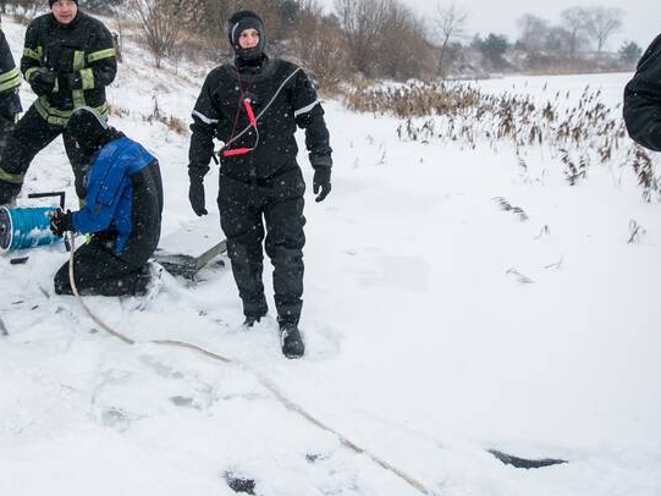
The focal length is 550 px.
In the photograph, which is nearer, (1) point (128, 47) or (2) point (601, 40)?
(1) point (128, 47)

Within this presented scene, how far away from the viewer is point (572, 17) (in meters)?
67.1

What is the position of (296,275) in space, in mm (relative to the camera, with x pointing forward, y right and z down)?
(3300, -200, 143)

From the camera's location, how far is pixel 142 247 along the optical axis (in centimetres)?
368

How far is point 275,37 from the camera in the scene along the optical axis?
2438cm

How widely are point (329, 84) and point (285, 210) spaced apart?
609 inches

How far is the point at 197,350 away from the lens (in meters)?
3.17

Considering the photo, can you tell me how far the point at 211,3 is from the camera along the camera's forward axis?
69.2 feet

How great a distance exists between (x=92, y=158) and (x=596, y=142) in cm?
651

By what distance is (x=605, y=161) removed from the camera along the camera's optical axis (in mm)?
6328

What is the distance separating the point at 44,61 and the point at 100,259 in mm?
1983

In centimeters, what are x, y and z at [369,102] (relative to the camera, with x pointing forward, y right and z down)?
(1404, 104, -391)

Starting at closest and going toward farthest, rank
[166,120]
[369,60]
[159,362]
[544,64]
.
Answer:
[159,362]
[166,120]
[369,60]
[544,64]

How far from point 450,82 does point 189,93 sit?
11211 millimetres

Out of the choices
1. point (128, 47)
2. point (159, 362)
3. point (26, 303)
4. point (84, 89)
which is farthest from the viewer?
point (128, 47)

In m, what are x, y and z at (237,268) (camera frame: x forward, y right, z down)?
(3.41, -0.56, 0.10)

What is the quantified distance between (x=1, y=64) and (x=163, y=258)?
226 centimetres

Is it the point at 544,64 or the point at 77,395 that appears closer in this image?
the point at 77,395

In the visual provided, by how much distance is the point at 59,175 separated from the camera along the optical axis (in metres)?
6.15

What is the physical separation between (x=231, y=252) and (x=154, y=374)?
0.81m

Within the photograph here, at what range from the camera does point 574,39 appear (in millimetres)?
65263

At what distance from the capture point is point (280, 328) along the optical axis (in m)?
3.37

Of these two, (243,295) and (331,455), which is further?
(243,295)
